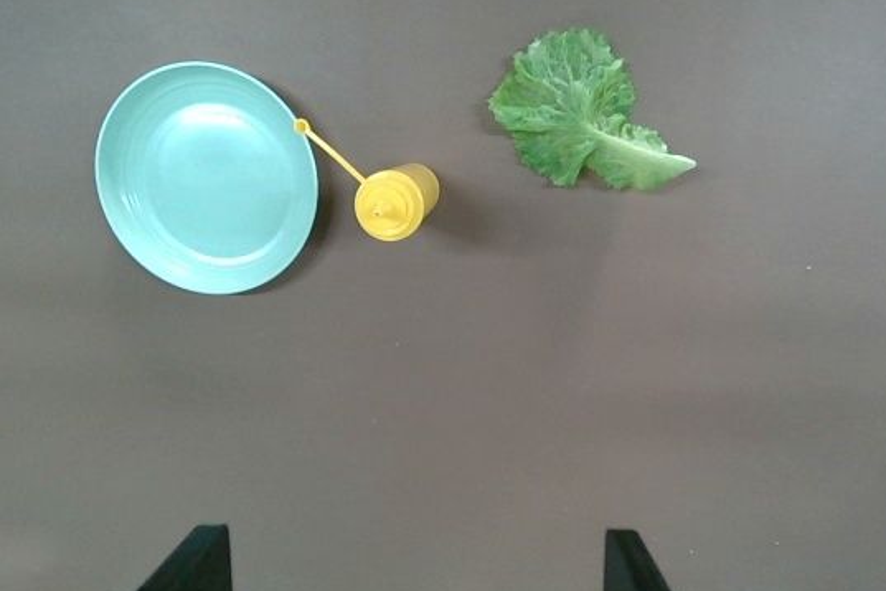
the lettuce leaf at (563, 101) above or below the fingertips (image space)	above
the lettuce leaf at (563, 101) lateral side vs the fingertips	right
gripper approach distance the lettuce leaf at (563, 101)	38.8 cm
